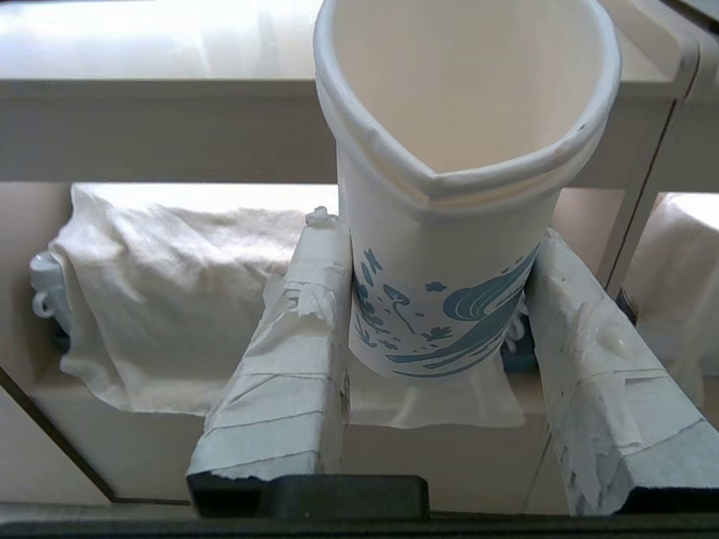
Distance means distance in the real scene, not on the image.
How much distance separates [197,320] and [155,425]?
20.2 cm

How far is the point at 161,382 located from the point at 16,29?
49.8cm

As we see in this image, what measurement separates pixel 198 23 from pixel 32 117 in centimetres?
19.8

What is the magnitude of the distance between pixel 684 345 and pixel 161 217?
812mm

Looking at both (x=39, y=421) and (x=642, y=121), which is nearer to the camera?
(x=642, y=121)

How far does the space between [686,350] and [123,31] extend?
0.832 meters

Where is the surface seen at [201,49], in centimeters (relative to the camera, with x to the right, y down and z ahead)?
(-14.8, -20.7, 47.2)

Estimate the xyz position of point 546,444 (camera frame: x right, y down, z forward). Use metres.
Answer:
(0.300, 0.281, 0.758)

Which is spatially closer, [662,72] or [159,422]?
[662,72]

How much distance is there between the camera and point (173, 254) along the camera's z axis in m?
0.759

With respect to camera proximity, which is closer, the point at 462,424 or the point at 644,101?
the point at 644,101

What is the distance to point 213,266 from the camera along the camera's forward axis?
2.436 ft

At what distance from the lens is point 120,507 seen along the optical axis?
104.6cm

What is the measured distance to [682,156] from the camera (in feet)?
1.356

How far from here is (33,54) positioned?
1.565 ft

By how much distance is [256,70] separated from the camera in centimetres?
41.8

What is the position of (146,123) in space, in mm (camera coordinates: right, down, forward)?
(-187, -130, 446)

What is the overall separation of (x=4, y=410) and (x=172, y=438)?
0.829ft

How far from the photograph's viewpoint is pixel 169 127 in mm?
447

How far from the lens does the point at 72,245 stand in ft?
2.535

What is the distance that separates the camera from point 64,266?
2.485 feet
